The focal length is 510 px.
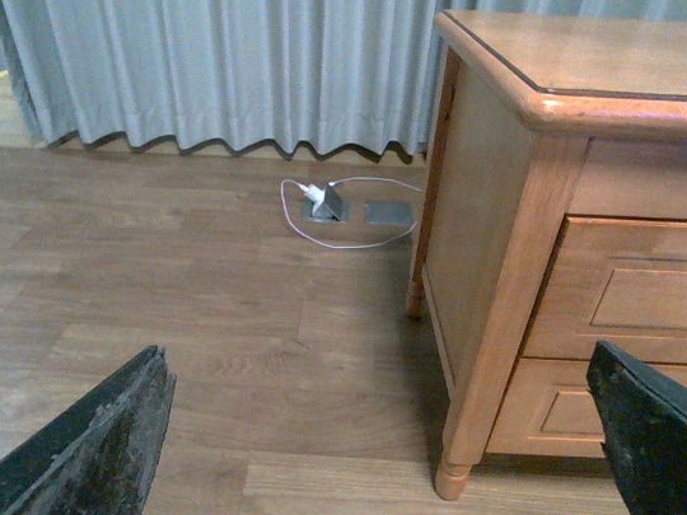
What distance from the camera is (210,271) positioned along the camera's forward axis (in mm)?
1082

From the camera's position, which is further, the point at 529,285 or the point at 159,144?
the point at 159,144

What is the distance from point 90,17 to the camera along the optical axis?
1431mm

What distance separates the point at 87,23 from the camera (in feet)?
4.72

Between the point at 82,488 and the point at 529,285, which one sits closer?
the point at 82,488

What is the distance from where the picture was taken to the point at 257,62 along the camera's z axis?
1504 mm

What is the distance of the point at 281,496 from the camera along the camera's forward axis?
65.3cm

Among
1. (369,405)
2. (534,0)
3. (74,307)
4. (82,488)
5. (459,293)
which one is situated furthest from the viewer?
(534,0)

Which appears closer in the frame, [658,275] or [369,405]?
[658,275]

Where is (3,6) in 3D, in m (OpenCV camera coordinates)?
(-0.926, -0.682, 1.344)

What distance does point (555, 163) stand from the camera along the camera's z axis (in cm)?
38.0

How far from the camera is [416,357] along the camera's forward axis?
894 mm

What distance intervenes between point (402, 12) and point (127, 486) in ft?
5.04

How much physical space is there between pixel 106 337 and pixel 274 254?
40.3cm

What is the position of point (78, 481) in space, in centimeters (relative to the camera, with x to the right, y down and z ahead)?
(-3.6, 3.1, 6.7)

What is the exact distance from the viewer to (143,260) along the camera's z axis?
1.11 metres

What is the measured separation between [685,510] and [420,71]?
5.108 ft

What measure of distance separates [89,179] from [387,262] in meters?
0.93

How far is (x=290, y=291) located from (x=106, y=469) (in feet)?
3.18

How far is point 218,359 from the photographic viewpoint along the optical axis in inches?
34.18

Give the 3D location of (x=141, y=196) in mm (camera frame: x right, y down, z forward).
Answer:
(-555, -168, 1377)

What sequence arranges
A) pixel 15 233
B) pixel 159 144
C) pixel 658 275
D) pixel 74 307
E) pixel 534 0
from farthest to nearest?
pixel 159 144 > pixel 534 0 > pixel 15 233 > pixel 74 307 > pixel 658 275

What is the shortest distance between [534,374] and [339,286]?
1.936 ft
